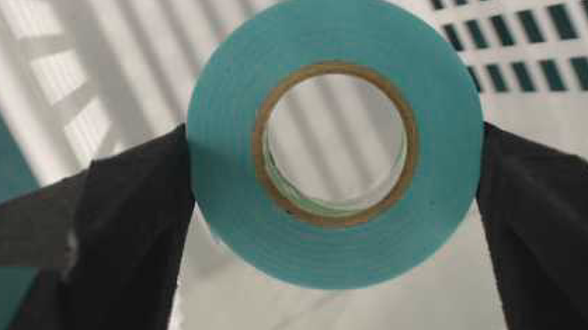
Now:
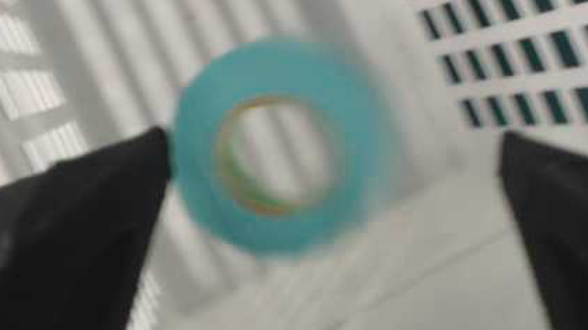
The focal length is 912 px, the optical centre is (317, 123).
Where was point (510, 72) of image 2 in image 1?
[509, 41]
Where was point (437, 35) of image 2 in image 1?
[439, 6]
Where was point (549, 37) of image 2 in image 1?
[547, 10]
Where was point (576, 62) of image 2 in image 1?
[572, 34]
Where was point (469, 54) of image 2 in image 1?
[470, 23]
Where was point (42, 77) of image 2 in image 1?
[68, 54]
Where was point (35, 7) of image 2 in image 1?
out of view
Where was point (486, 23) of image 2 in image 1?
out of view
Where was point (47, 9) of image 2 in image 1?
out of view
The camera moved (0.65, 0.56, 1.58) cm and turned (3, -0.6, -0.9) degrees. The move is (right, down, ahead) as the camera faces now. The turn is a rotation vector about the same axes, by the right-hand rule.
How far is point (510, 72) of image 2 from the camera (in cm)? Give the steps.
In image 1: (509, 41)
Lens distortion: small
With the camera's turn undone = (509, 41) rotated by (-3, 0.6, 0.9) degrees = (519, 92)
Disparity in y = 92 - 72 = 20 px
Pixels from centre = 92 - 123 = -31 px
Depth = (focal length * move down - pixels from centre * move ahead) / disparity = (912 * 0.56 - (-31) * 1.58) / 20 = (510.72 - (-48.98)) / 20 = 559.7 / 20 = 28.0 cm
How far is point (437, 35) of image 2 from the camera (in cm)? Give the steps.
In image 1: (439, 6)
Lens distortion: small
With the camera's turn undone = (439, 6) rotated by (-3, 0.6, 0.9) degrees = (450, 56)
Disparity in y = 56 - 35 = 21 px
Pixels from centre = 56 - 123 = -67 px
Depth = (focal length * move down - pixels from centre * move ahead) / disparity = (912 * 0.56 - (-67) * 1.58) / 21 = (510.72 - (-105.86)) / 21 = 616.58 / 21 = 29.4 cm
